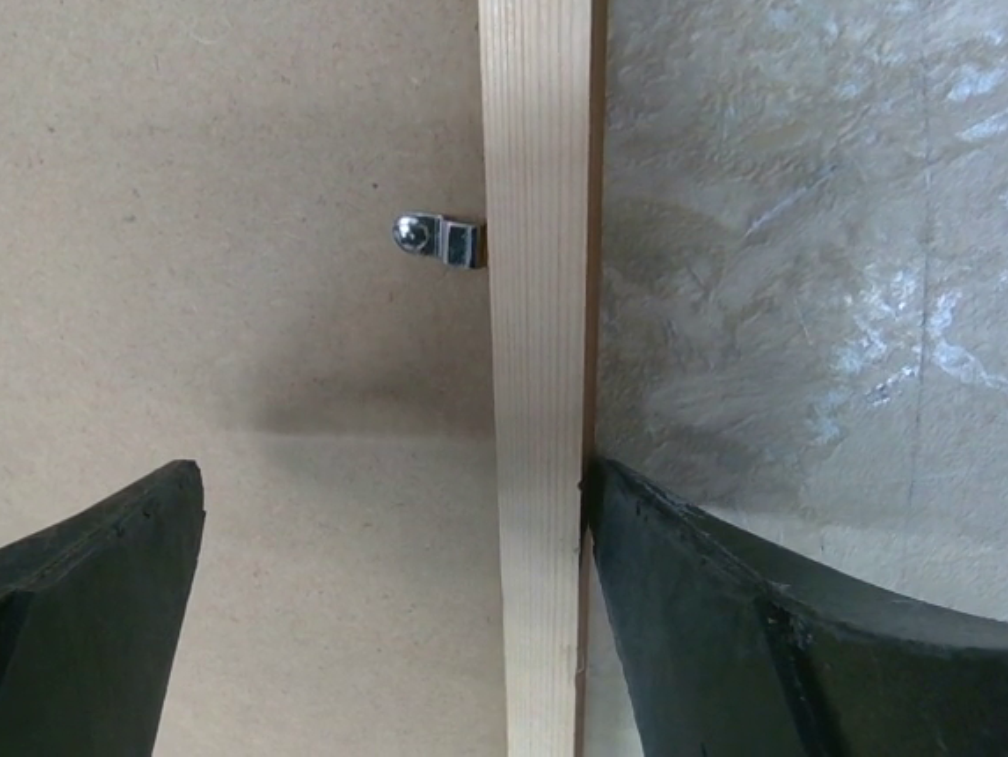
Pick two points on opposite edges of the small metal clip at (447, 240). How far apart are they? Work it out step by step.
Physical size ~ 1.6 cm
Endpoints: (395, 231), (485, 248)
Apparent size = sqrt((485 - 395)**2 + (248 - 231)**2) = 92 px
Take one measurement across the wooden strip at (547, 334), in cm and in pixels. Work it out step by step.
Physical size ~ 1.7 cm
Endpoints: (493, 334), (593, 334)
Apparent size = 593 - 493 = 100 px
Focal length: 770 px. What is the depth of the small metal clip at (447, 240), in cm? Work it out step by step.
Depth = focal length * physical size / apparent size = 770 * 1.6 / 92 = 13.4 cm
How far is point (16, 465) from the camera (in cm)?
20.0
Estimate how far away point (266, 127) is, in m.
0.135
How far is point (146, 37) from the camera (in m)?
0.133
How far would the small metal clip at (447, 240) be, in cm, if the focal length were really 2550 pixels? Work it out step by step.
Depth = focal length * physical size / apparent size = 2550 * 1.6 / 92 = 44.3 cm
